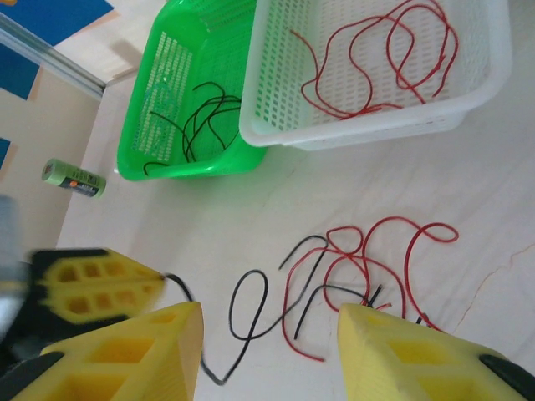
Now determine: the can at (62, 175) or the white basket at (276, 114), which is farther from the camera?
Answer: can
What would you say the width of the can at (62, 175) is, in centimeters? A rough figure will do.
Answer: 5
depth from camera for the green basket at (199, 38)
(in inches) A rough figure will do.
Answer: 26
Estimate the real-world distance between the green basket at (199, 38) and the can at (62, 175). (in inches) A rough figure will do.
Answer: 15
